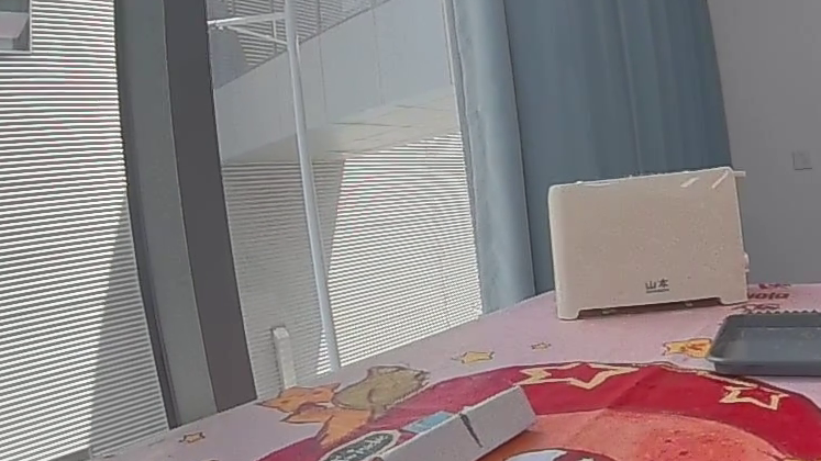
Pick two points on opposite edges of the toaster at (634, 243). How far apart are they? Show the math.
True span ≈ 22.1 cm
Edges: (551, 251), (740, 234)
Span in the image = √((740 - 551)² + (251 - 234)²) = 190 px
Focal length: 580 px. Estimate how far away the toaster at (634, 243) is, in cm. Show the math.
Distance from the camera = focal length · true span / span in the image = 580 · 22.1 / 190 = 67.5 cm
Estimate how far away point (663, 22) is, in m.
2.002
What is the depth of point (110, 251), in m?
0.725
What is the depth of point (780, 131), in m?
2.508
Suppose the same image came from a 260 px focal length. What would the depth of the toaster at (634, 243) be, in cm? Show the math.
Distance from the camera = focal length · true span / span in the image = 260 · 22.1 / 190 = 30.2 cm
